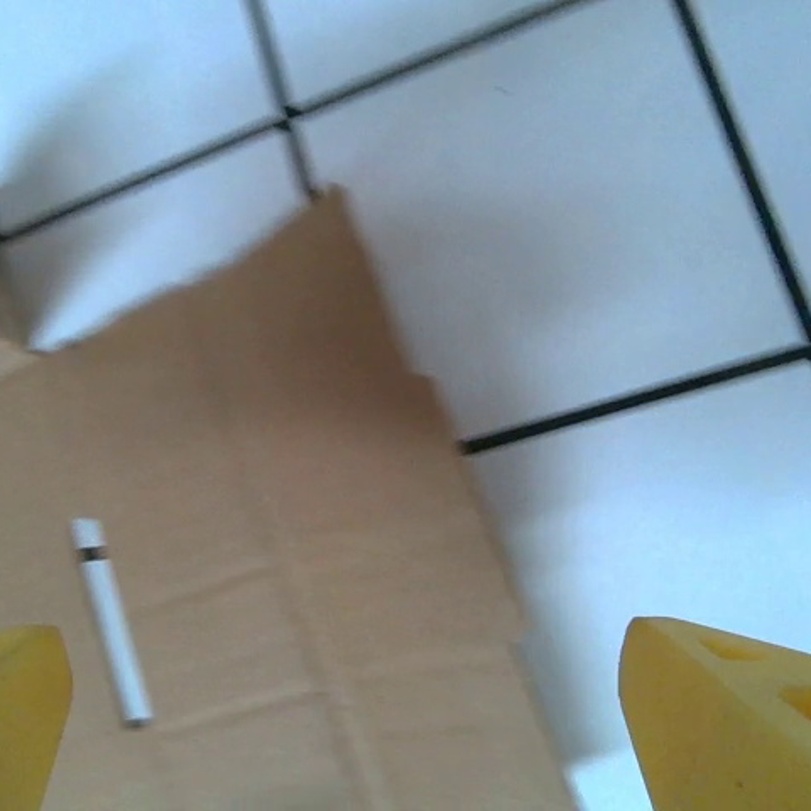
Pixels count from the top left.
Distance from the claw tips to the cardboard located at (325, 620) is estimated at 3 inches.
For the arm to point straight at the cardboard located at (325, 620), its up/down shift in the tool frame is 2 inches down.
